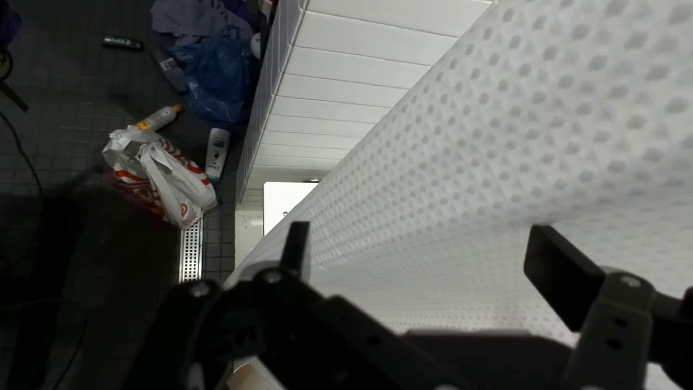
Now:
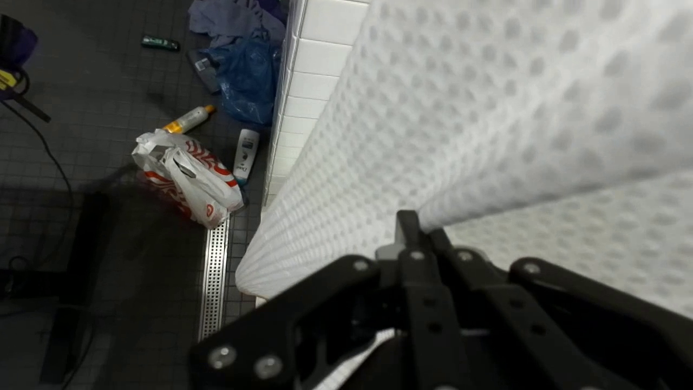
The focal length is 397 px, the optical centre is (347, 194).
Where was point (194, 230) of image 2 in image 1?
[166, 231]
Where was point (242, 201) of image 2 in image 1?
[216, 200]
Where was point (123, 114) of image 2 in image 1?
[85, 115]
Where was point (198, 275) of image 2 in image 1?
[173, 277]
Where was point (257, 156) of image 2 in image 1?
[228, 155]
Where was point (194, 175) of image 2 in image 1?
[170, 171]
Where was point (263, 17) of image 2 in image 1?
[229, 17]
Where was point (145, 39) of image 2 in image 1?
[106, 38]
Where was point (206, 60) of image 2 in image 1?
[171, 60]
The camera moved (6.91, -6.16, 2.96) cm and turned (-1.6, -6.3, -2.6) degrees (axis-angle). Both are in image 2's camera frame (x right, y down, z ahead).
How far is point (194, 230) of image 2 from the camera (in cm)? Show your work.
Same point in image 1: (166, 231)
Lens distortion: small
With the camera's turn undone = (166, 231) rotated by (1.6, 6.3, 2.6) degrees = (216, 212)
Shift in x = 216 − 194 = 22 px
Pixels from centre = 216 − 347 = -131 px
Depth = (focal length × move right − pixels from centre × move ahead) ÷ shift = (397 × 6.91 − (-131) × 2.96) ÷ 22 = (2743.27 − (-387.76)) ÷ 22 = 3131.03 ÷ 22 = 142.3 cm
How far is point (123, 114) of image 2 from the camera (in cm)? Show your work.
Same point in image 1: (85, 115)
Lens distortion: small
With the camera's turn undone = (85, 115) rotated by (1.6, 6.3, 2.6) degrees = (146, 98)
Shift in x = 146 − 123 = 23 px
Pixels from centre = 146 − 347 = -201 px
Depth = (focal length × move right − pixels from centre × move ahead) ÷ shift = (397 × 6.91 − (-201) × 2.96) ÷ 23 = (2743.27 − (-594.96)) ÷ 23 = 3338.23 ÷ 23 = 145.1 cm
